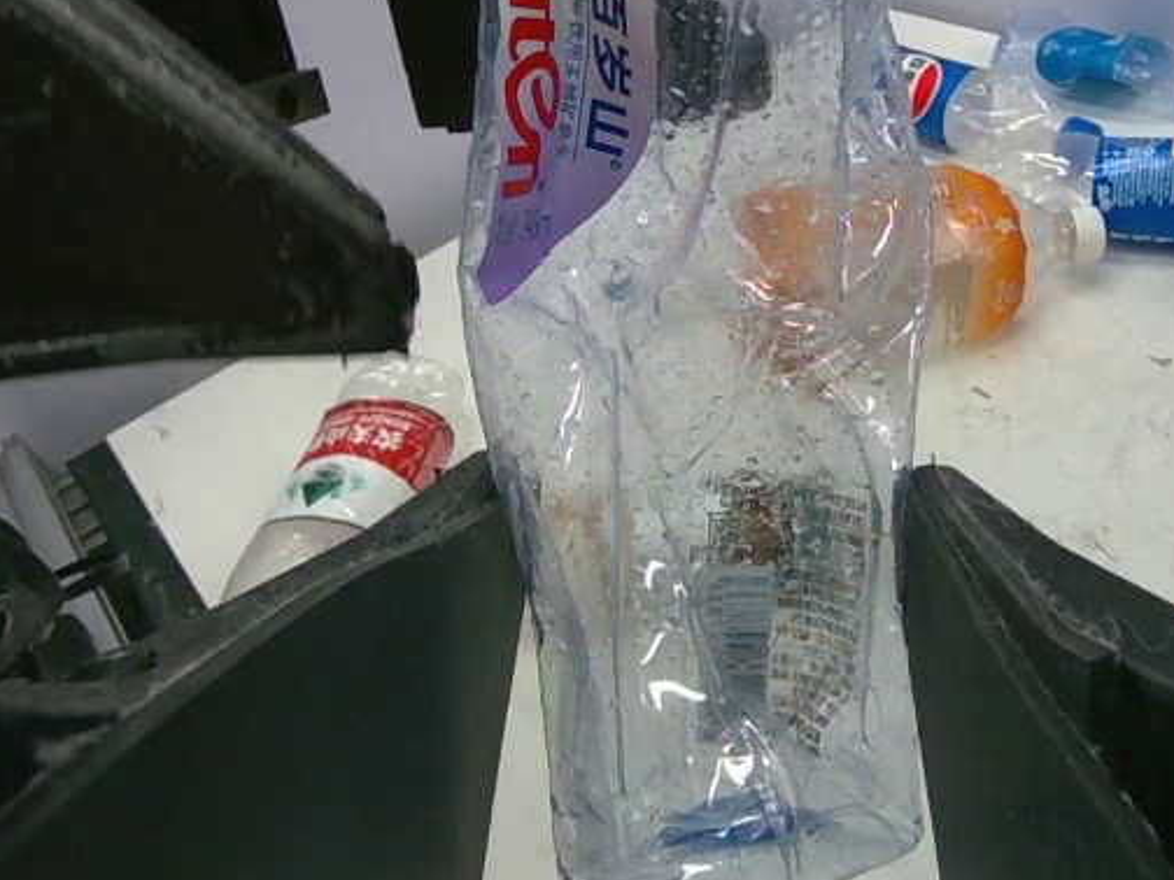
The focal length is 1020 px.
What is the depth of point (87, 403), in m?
0.639
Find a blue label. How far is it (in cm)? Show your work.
Pixel: (1170, 178)
Edge pixels: (1167, 242), (1170, 137)
Size in the image = √((1170 − 1167)² + (242 − 137)²) = 105 px
Physical size ≈ 5.6 cm
Depth = focal length × physical size / size in the image = 1020 × 5.6 / 105 = 54.4 cm
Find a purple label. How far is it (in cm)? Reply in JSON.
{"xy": [578, 45], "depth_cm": 11.4}
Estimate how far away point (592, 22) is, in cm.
11.5
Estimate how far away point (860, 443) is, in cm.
13.1
